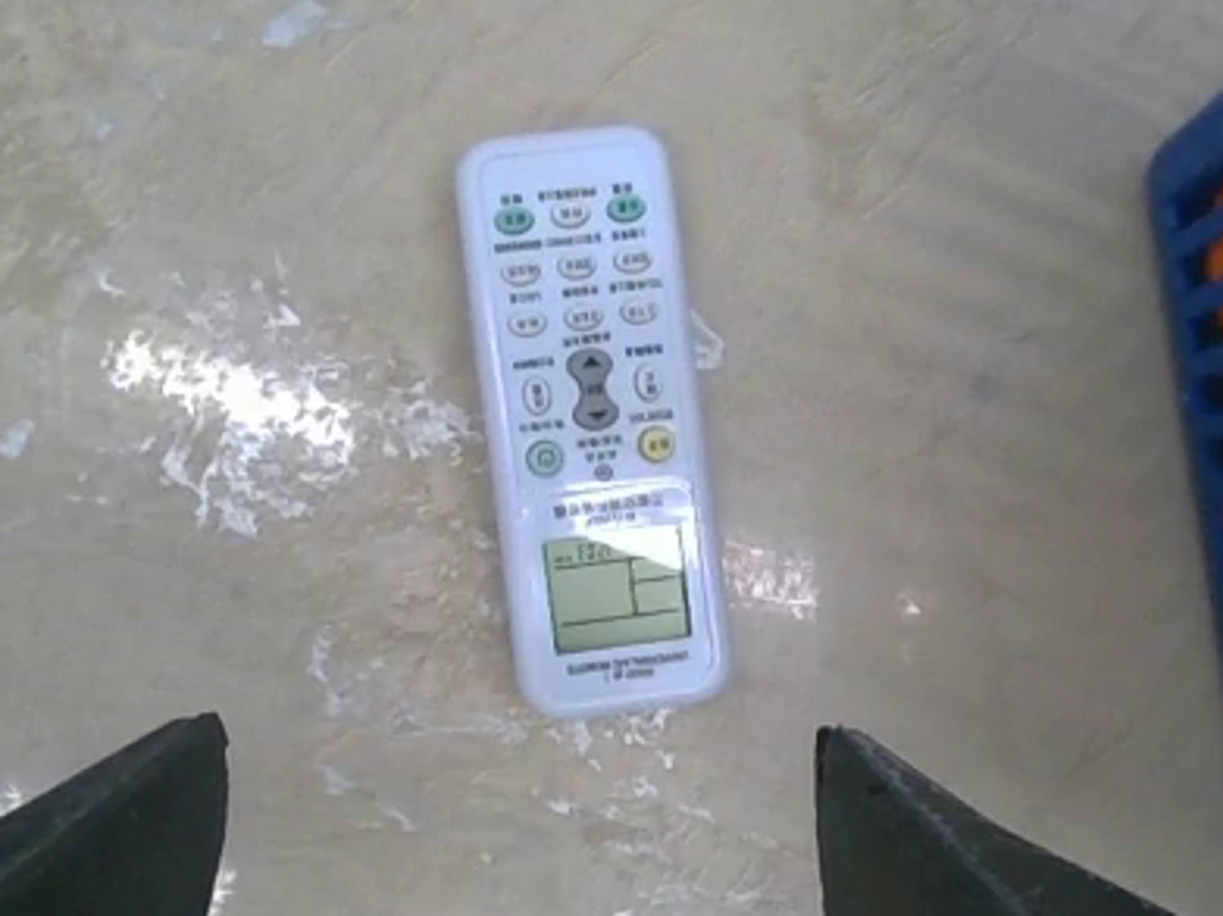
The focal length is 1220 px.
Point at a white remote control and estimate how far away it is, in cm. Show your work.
Position in the image: (567, 214)
Edges: (557, 134), (630, 708)
Size in pixels = √((630 - 557)² + (708 - 134)²) = 579 px
Physical size ≈ 12.9 cm
Distance = focal length · physical size / size in pixels = 1220 · 12.9 / 579 = 27.2 cm
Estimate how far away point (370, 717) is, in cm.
28.9
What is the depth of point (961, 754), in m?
0.30
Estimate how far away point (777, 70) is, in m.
0.29
